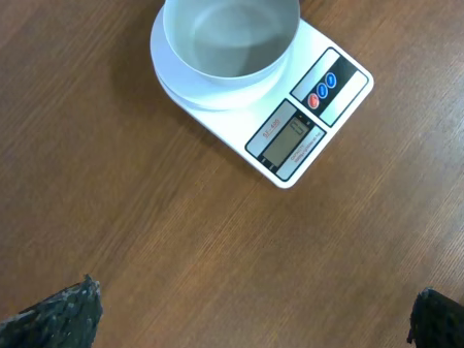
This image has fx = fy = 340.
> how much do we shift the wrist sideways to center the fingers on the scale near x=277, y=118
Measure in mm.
17 right
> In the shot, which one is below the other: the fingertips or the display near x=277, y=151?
the fingertips
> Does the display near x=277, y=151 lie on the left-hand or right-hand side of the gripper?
right
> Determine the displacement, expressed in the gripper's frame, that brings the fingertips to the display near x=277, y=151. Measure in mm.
17 right; 45 down; 249 forward
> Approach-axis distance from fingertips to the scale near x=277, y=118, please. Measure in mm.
266
